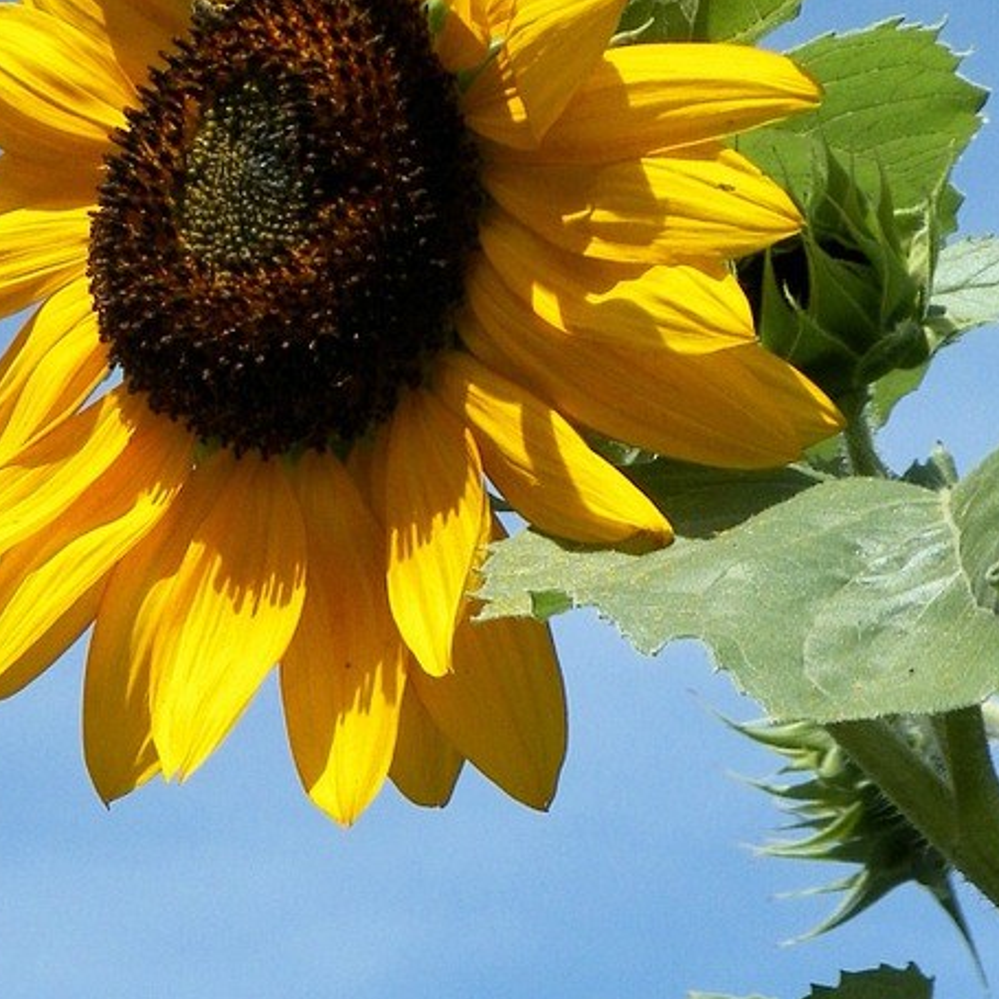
Report the depth value at the sunflower located at 323,268. Report lengths in cm. -> 67.3
camera to the spot at pixel 18,49 distance pls
Report lengths in cm. -> 70.8
distance camera the yellow sunflower petal located at 341,650
Report lengths in cm. -> 67.5
Depth of the flower disc florets located at 286,214 from the viewer? Report lengths in cm. -> 68.1
